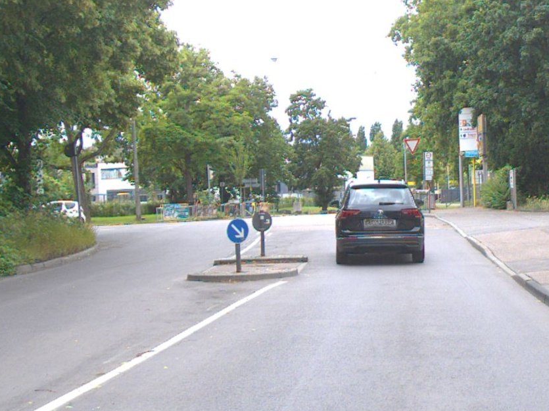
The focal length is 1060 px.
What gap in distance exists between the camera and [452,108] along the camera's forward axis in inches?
2372

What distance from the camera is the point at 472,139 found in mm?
55974

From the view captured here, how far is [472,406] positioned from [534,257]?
13733 millimetres

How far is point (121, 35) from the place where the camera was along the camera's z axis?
3015cm

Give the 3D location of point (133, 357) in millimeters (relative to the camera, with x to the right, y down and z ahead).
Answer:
(-1362, 1415, 10569)

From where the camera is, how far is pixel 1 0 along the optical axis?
22.2 meters

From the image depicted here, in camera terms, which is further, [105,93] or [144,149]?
[144,149]

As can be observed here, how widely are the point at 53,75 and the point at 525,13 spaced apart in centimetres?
1849

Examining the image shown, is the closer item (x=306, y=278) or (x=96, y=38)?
(x=306, y=278)

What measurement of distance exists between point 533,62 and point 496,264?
76.9 ft

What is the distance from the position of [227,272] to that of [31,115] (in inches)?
565

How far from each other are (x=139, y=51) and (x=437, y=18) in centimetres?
3253

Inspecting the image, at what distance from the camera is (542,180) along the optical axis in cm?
4754

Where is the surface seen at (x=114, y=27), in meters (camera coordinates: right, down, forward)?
(-4.40, -4.69, 29.95)

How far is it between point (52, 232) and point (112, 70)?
382 inches

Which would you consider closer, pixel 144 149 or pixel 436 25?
pixel 436 25

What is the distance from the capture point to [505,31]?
139 feet

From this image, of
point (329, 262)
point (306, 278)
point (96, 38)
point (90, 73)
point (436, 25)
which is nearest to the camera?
point (306, 278)

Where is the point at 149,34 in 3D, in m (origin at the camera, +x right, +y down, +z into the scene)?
(-3.77, -4.98, 32.94)

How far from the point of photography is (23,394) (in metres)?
8.73

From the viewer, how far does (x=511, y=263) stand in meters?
20.2

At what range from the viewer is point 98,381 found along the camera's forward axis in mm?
9197

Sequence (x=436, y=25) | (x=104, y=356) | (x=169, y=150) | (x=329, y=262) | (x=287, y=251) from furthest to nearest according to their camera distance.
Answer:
1. (x=169, y=150)
2. (x=436, y=25)
3. (x=287, y=251)
4. (x=329, y=262)
5. (x=104, y=356)
